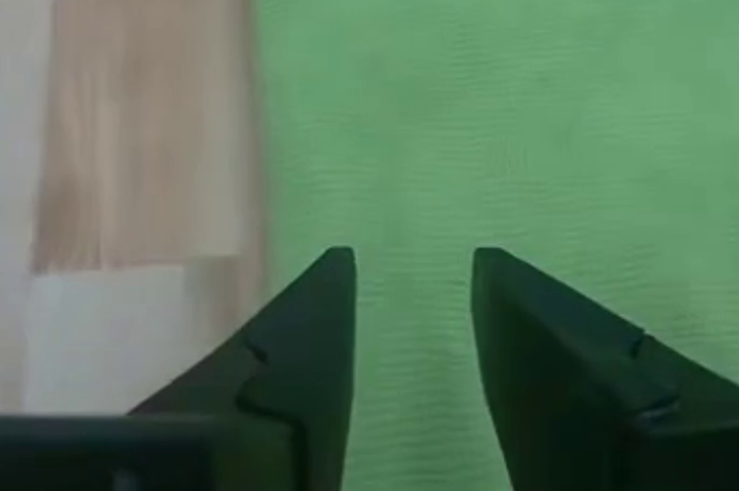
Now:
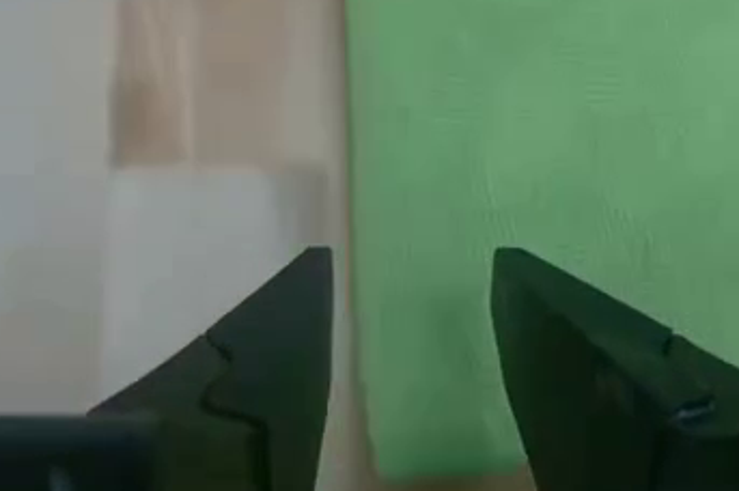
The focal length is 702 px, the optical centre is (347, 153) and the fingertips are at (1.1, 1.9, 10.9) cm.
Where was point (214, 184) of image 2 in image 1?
[131, 283]
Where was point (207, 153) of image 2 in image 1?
[126, 255]
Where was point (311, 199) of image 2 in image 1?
[224, 290]
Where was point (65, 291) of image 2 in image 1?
out of view
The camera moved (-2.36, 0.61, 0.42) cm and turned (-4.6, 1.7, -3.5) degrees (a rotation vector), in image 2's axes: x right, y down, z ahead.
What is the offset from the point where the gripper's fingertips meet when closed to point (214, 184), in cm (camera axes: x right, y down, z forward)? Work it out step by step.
Match in image 1: (131, 283)
Lens distortion: small
Without the rotation = (131, 283) rotated by (4.6, -1.7, 3.5) degrees = (105, 212)
Disparity in x = 105 - 214 = -109 px
Pixels from centre = 105 - 347 = -242 px
Depth = (focal length * move right - pixels from centre * move ahead) / disparity = (702 * (-2.36) - (-242) * 0.42) / (-109) = (-1656.72 - (-101.64)) / (-109) = -1555.08 / (-109) = 14.3 cm
Right of the camera = (x - centre x) * depth / focal length = (214 - 347) * 14.3 / 702 = -2.7 cm
Down from the camera = (y - centre y) * depth / focal length = (184 - 153) * 14.3 / 702 = 0.6 cm
Offset = (right, down, depth) - fingertips = (-2.7, 0.6, 14.3) - (1.1, 1.9, 10.9) = (-3.8, -1.3, 3.4) cm
Between the fingers? no
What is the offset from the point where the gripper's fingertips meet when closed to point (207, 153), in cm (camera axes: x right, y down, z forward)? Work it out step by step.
Match in image 1: (126, 255)
Lens distortion: small
Without the rotation = (126, 255) rotated by (4.6, -1.7, 3.5) degrees = (101, 184)
Disparity in x = 101 - 207 = -106 px
Pixels from centre = 101 - 347 = -246 px
Depth = (focal length * move right - pixels from centre * move ahead) / disparity = (702 * (-2.36) - (-246) * 0.42) / (-106) = (-1656.72 - (-103.32)) / (-106) = -1553.4 / (-106) = 14.7 cm
Right of the camera = (x - centre x) * depth / focal length = (207 - 347) * 14.7 / 702 = -2.9 cm
Down from the camera = (y - centre y) * depth / focal length = (153 - 153) * 14.7 / 702 = 0.0 cm
Offset = (right, down, depth) - fingertips = (-2.9, 0.0, 14.7) - (1.1, 1.9, 10.9) = (-4.0, -1.9, 3.8) cm
Between the fingers? no
